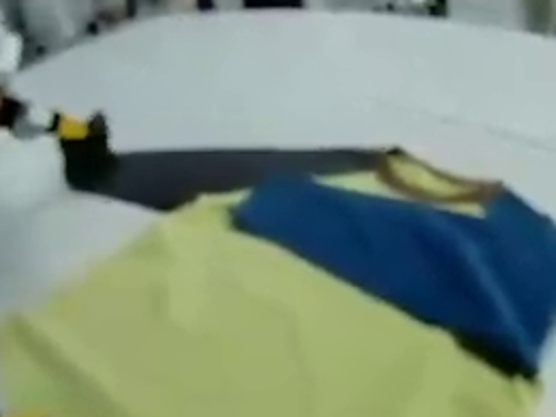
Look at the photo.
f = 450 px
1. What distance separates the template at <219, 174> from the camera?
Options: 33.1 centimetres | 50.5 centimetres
50.5 centimetres
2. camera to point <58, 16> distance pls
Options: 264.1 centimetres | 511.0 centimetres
511.0 centimetres
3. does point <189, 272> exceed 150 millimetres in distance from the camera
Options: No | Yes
Yes
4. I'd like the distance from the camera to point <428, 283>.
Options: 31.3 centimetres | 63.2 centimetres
31.3 centimetres
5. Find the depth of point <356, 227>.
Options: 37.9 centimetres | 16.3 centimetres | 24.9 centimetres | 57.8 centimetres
37.9 centimetres
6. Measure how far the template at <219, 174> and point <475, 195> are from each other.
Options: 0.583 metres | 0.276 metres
0.276 metres
